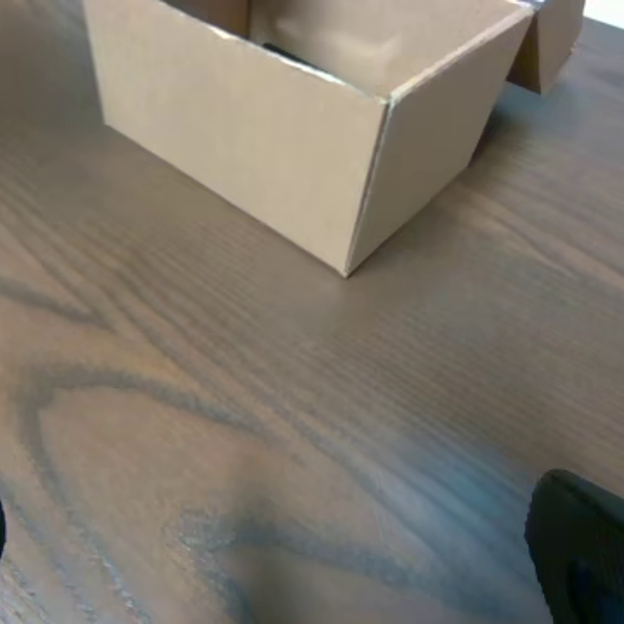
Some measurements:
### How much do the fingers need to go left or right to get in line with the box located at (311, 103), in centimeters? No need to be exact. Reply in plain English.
It comes to 2 cm to the right.

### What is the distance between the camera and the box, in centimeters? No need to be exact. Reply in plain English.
It's 23 cm away.

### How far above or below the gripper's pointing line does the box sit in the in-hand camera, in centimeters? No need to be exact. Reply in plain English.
I'd say 5 cm up.

